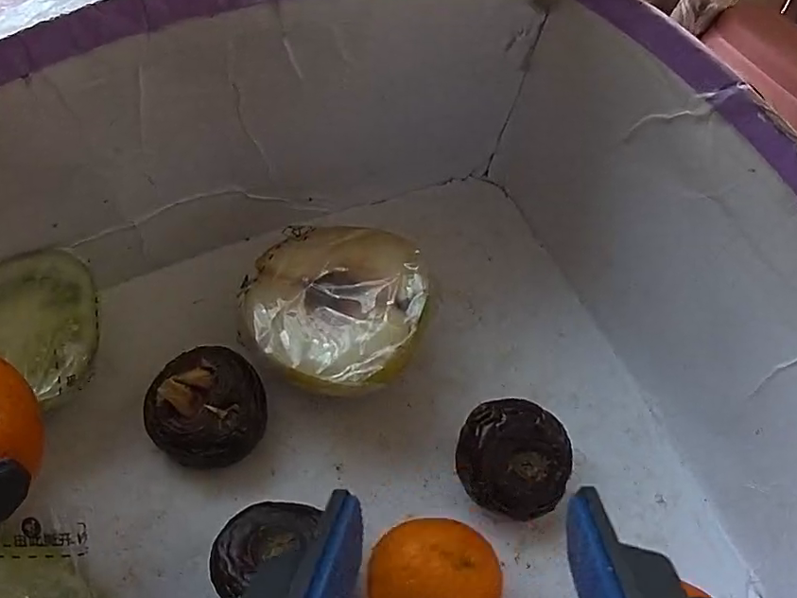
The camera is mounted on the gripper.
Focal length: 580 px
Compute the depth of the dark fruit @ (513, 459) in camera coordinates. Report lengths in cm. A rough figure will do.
18 cm
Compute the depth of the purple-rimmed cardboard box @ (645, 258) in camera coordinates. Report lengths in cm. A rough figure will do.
21 cm
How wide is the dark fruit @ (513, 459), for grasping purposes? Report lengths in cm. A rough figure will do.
4 cm
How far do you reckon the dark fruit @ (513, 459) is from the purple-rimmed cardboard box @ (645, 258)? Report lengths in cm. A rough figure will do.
9 cm
